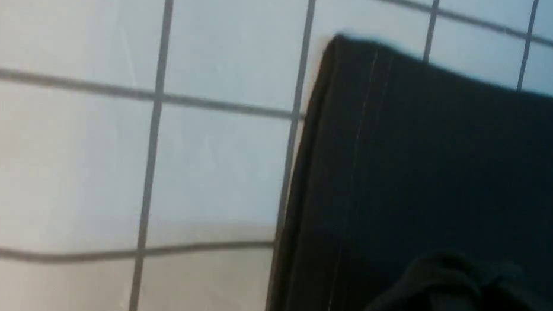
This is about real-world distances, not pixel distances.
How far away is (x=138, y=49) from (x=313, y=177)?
2.64 inches

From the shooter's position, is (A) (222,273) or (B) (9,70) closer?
(B) (9,70)

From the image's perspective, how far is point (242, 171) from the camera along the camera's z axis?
0.510ft

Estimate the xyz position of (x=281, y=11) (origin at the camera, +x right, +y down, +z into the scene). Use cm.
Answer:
(0.2, -4.2, 15.7)

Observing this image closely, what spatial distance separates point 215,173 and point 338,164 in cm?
4.3

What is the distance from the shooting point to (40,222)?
0.132 meters

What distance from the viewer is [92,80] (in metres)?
0.133

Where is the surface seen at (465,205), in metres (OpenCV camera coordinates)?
(0.070, 0.019, 0.203)

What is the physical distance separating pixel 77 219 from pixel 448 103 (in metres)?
0.130

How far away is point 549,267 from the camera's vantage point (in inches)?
8.91

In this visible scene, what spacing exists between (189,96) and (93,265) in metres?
0.052

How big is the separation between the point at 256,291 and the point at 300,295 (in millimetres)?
15

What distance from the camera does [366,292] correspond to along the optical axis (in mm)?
178

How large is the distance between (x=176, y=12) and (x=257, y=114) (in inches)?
1.43

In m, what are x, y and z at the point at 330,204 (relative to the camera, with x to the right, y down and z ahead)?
(0.017, 0.016, 0.173)

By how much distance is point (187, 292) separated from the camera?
153mm

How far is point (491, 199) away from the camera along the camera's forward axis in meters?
0.209

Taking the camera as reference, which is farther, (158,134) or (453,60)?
(453,60)

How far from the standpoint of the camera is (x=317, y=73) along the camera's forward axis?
0.545 feet

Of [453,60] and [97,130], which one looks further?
[453,60]

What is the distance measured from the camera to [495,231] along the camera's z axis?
21.0 centimetres
